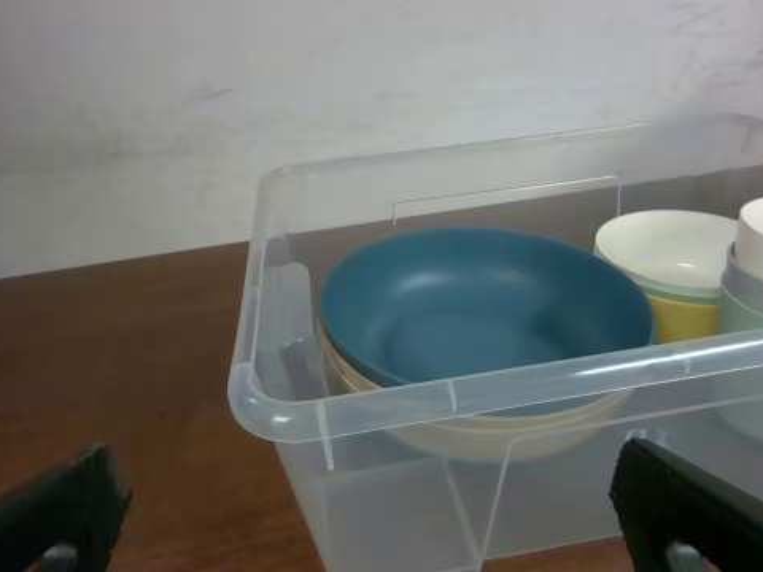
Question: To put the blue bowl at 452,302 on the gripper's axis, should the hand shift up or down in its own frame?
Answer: down

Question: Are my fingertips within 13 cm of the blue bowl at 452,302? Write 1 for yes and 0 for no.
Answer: 0

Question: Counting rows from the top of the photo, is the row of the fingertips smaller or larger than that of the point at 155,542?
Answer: smaller

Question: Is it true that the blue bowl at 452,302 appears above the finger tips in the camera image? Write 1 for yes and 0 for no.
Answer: 1

